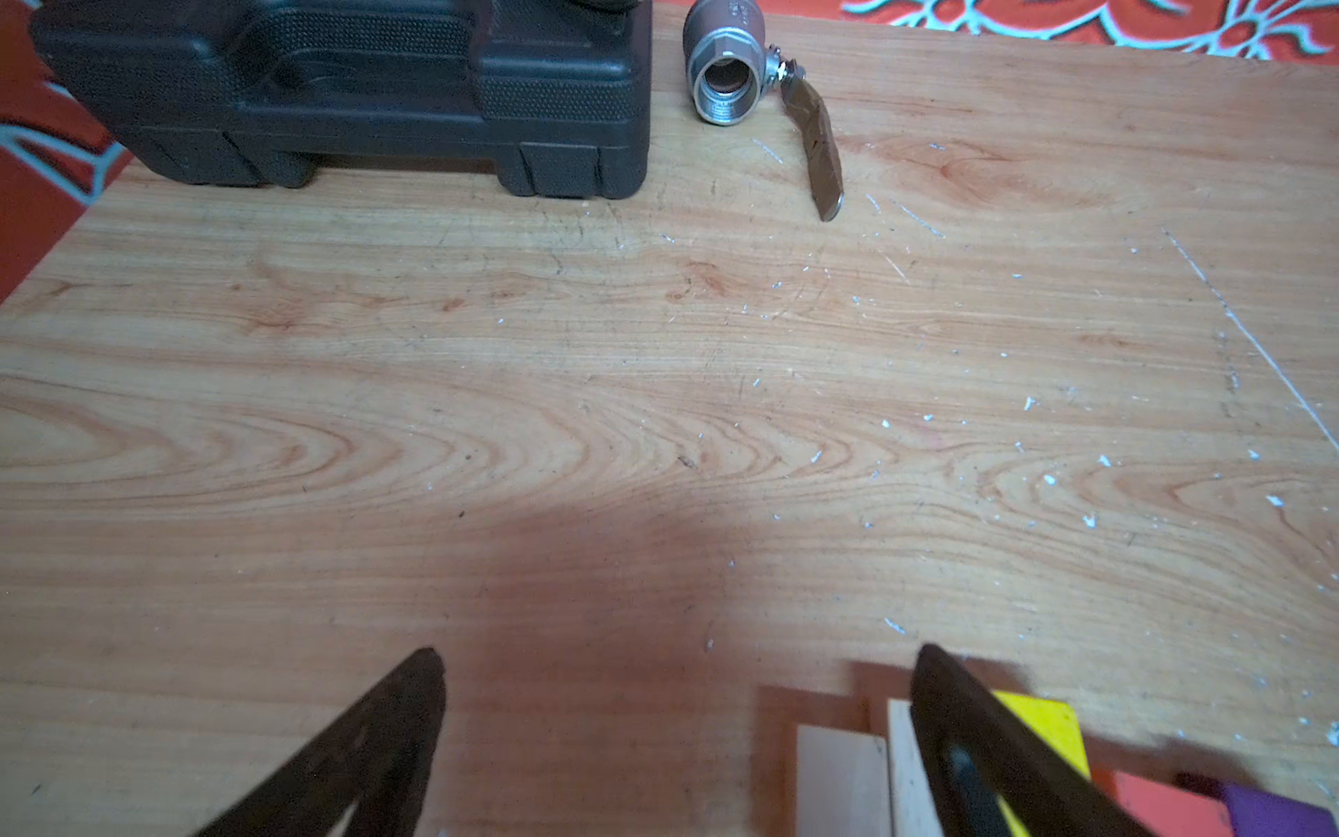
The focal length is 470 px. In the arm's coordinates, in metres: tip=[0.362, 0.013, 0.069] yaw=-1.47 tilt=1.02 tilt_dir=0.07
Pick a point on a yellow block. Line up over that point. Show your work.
Yellow block: pixel (1048, 716)
Going straight down, the gripper lands at: (669, 683)
Gap right in the picture ≈ 0.106 m
Gap up in the picture ≈ -0.008 m
Picture right, in the arm's axes = (cos(yaw), sin(yaw)) = (cos(-1.47), sin(-1.47)) = (0.101, -0.995)
Picture up, in the arm's axes = (-sin(yaw), cos(yaw)) = (0.995, 0.101)
Move = gap right × picture right + gap up × picture up = 0.106 × (0.101, -0.995) + (-0.008) × (0.995, 0.101) = (0.003, -0.106) m
Goal = tip + move = (0.362, 0.013) + (0.003, -0.106) = (0.365, -0.093) m
Length of the move = √(0.003² + (-0.106)²) = 0.106 m
Already lined up (within 0.02 m)? 0.106 ≥ 0.02, so no
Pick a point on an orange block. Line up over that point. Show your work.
Orange block: pixel (1174, 812)
Going straight down, the gripper lands at: (669, 683)
Gap right in the picture ≈ 0.132 m
Gap up in the picture ≈ -0.028 m
Picture right, in the arm's axes = (cos(yaw), sin(yaw)) = (cos(-1.47), sin(-1.47)) = (0.101, -0.995)
Picture up, in the arm's axes = (-sin(yaw), cos(yaw)) = (0.995, 0.101)
Move = gap right × picture right + gap up × picture up = 0.132 × (0.101, -0.995) + (-0.028) × (0.995, 0.101) = (-0.015, -0.134) m
Goal = tip + move = (0.362, 0.013) + (-0.015, -0.134) = (0.347, -0.121) m
Length of the move = √((-0.015)² + (-0.134)²) = 0.135 m
Already lined up (within 0.02 m)? 0.135 ≥ 0.02, so no
